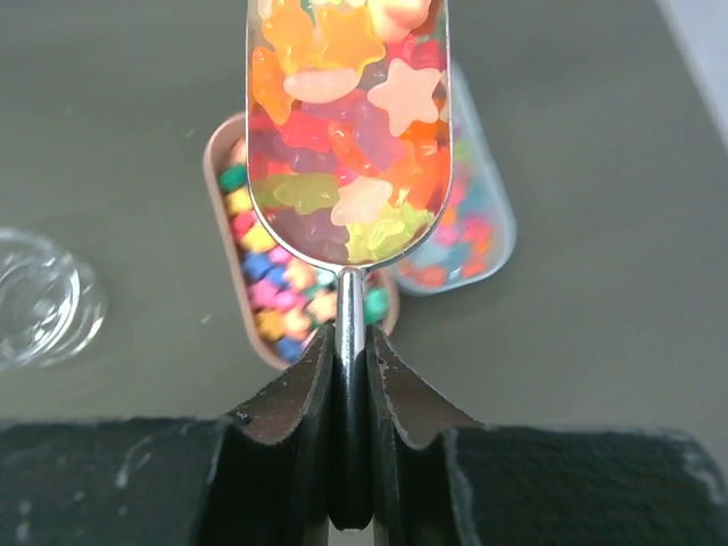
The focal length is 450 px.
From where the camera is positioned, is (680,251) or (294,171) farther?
(680,251)

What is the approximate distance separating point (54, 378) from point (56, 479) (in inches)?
13.67

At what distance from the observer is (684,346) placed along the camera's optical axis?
1.270ft

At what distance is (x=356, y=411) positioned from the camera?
10.3 centimetres

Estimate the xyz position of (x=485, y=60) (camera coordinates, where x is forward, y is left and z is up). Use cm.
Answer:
(40.6, -11.1, 19.8)

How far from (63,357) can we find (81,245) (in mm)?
83

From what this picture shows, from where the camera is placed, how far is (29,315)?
31.5 cm

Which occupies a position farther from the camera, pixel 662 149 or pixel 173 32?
pixel 662 149

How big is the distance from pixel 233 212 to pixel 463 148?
189 mm

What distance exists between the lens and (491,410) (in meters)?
0.353

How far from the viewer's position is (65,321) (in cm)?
31.8

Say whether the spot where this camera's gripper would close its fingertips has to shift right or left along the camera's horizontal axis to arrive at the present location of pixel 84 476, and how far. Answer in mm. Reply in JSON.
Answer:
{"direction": "left", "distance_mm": 16}

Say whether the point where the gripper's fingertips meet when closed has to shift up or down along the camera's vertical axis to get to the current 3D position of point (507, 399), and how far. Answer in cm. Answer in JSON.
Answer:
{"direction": "down", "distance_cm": 7.8}

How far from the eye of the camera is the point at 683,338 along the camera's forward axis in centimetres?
38.8

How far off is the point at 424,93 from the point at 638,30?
1.485 ft

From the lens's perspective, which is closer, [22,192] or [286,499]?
[286,499]

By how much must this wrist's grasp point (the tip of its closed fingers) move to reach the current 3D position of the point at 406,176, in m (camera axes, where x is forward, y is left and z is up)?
(-0.028, -0.015, 0.047)

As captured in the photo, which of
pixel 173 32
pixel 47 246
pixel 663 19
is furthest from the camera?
pixel 663 19

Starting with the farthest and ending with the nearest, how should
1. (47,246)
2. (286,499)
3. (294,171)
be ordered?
1. (47,246)
2. (294,171)
3. (286,499)

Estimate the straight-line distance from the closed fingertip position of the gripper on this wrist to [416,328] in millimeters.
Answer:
213

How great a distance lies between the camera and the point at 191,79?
1.189 ft

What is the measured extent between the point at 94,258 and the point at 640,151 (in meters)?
0.481

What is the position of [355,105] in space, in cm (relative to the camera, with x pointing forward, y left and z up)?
(12.1, 0.2, 4.7)

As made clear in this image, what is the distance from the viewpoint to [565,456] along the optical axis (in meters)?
0.033

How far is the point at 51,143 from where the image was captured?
338 millimetres

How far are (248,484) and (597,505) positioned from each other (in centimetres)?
3.1

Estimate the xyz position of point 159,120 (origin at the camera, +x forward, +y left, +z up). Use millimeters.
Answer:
(353, 163, 125)
